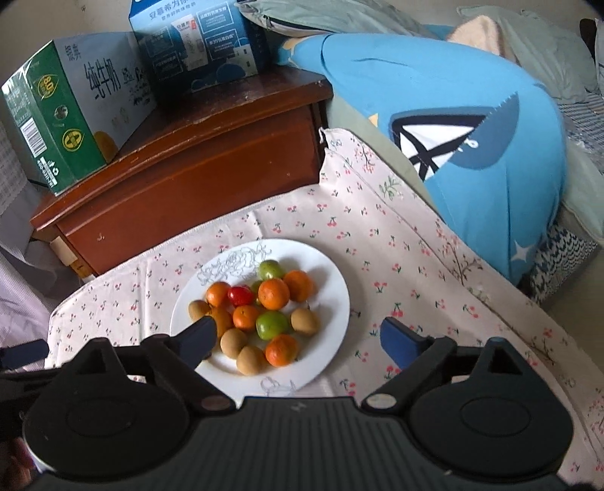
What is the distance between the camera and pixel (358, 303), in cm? Approx. 29.3 centimetres.
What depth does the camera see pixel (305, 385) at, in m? Approx. 0.243 metres.
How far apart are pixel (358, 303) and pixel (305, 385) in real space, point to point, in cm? Approx. 10.3 centimetres.
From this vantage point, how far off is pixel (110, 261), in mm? Approx. 404 millimetres.
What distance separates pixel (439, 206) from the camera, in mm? Approx. 213 millimetres.
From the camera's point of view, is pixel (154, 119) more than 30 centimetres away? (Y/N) Y.
